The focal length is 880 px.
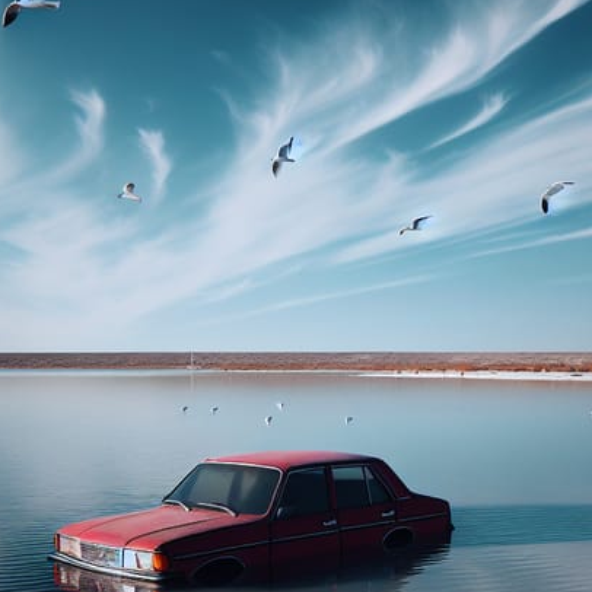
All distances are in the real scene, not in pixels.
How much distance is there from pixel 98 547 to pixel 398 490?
4.30 meters

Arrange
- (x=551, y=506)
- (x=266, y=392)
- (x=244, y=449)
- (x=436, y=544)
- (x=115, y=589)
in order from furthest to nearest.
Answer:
1. (x=266, y=392)
2. (x=244, y=449)
3. (x=551, y=506)
4. (x=436, y=544)
5. (x=115, y=589)

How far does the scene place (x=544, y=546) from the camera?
41.2 feet

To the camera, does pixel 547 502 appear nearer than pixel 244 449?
Yes

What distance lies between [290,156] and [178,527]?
10750 millimetres

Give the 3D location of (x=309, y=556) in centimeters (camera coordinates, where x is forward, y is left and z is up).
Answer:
(1059, -17, -322)

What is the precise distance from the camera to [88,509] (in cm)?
1558

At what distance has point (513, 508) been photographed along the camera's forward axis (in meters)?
15.9

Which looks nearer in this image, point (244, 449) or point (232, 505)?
point (232, 505)

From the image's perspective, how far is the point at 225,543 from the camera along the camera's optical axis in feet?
32.0

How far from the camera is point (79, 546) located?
10102 millimetres

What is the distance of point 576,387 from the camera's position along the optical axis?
7041cm

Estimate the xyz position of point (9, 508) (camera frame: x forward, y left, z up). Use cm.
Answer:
(1583, 523, -389)

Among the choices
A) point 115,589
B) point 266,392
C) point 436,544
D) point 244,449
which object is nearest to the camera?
point 115,589

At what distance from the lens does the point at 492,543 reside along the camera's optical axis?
42.1ft

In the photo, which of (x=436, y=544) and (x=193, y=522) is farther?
(x=436, y=544)

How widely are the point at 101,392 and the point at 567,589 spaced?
194ft

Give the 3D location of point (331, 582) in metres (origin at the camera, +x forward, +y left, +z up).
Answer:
(10.24, -0.43, -3.43)

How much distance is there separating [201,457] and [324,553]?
13.0 m

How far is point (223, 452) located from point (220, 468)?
13.6 m

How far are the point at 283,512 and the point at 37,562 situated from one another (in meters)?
3.55

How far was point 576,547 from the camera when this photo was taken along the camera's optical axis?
12.4 m

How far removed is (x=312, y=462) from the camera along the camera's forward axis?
36.3 ft
